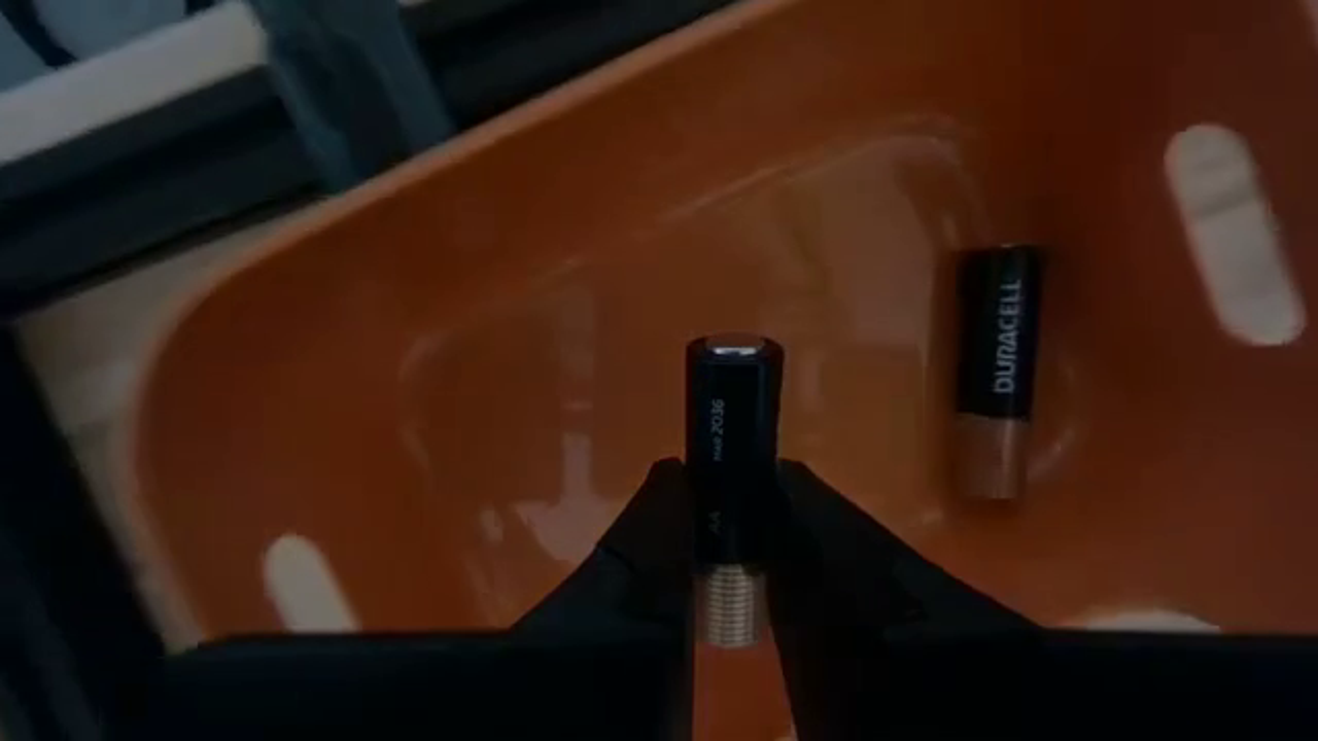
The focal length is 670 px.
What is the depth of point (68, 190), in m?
0.120
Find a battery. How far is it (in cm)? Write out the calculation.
Position in the image: (999, 274)
Edge pixels: (993, 499), (1000, 248)
Size in pixels = √((1000 - 993)² + (499 - 248)²) = 251 px
Physical size ≈ 4.8 cm
Depth = focal length · physical size / size in pixels = 670 · 4.8 / 251 = 12.8 cm
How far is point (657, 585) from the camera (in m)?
0.065
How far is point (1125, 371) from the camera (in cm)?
12.2
